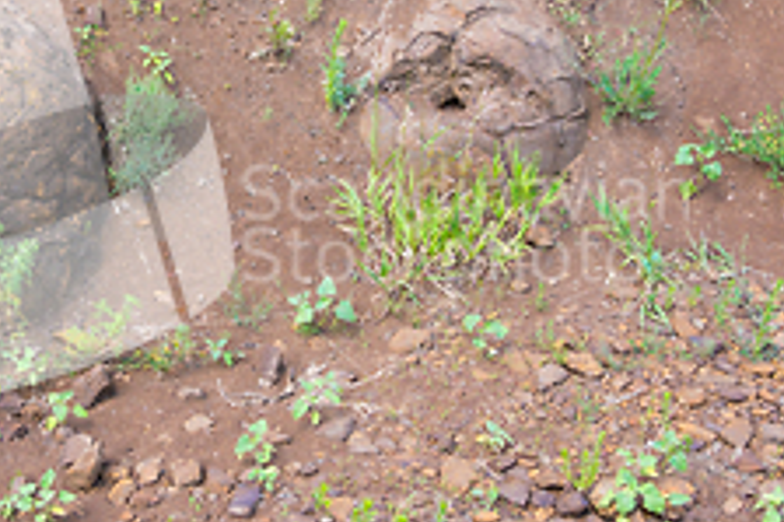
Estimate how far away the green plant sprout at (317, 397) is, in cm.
370.5
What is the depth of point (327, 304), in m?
4.10
